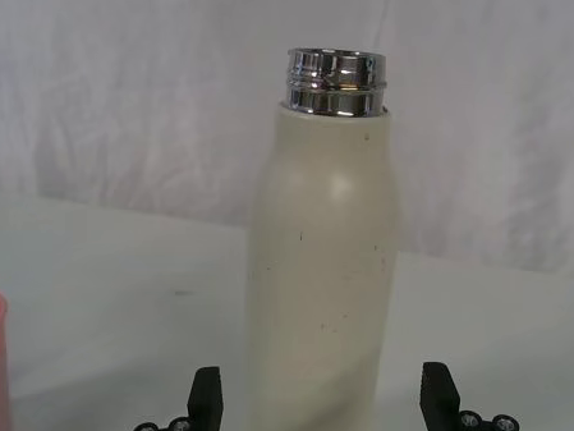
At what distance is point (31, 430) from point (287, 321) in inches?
7.98

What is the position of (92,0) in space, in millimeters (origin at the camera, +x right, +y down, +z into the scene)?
(-239, -264, 624)

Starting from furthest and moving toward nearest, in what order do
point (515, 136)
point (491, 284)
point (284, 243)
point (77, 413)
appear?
point (515, 136), point (491, 284), point (77, 413), point (284, 243)

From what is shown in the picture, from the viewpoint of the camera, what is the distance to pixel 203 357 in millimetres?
377

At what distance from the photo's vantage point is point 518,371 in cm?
37.6

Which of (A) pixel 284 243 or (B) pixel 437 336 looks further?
(B) pixel 437 336

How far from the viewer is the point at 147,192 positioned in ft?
2.288

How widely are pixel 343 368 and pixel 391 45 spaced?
0.438 meters

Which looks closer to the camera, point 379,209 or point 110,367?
point 379,209

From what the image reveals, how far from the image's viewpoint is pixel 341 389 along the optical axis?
0.210 m

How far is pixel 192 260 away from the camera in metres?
0.529

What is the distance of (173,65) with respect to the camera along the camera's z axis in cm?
62.5

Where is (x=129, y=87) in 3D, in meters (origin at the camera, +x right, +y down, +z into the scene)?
(-0.201, -0.164, 0.650)

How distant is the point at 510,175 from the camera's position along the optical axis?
22.34 inches

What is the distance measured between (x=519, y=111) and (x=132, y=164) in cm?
48.9

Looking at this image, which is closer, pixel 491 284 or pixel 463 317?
pixel 463 317

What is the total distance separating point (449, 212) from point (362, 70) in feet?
1.476

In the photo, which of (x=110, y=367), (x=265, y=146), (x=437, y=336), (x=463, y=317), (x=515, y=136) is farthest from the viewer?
(x=265, y=146)

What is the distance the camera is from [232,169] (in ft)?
2.139

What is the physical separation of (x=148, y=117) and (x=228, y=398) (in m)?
0.429

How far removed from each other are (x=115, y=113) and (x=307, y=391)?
555mm

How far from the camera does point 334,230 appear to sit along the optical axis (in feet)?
0.608

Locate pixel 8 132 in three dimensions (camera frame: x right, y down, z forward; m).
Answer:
(-0.394, -0.118, 0.720)
